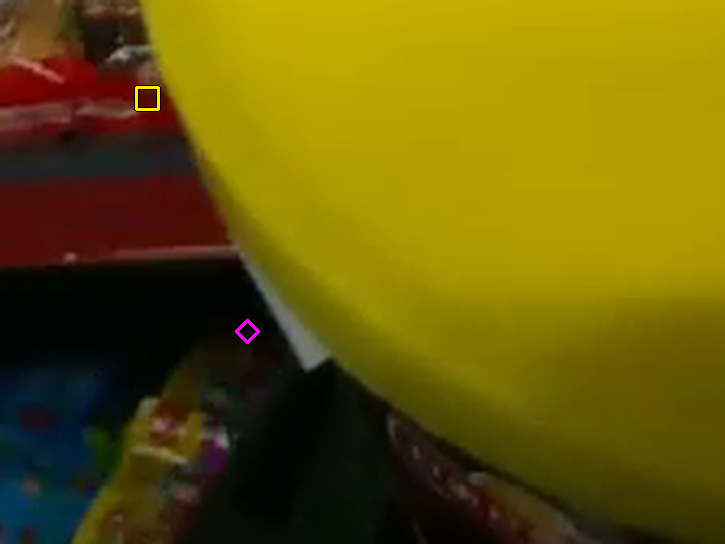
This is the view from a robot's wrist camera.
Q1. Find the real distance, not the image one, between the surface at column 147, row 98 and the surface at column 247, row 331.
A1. 471mm

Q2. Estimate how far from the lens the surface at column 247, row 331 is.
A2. 988mm

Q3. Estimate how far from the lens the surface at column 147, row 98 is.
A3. 537mm

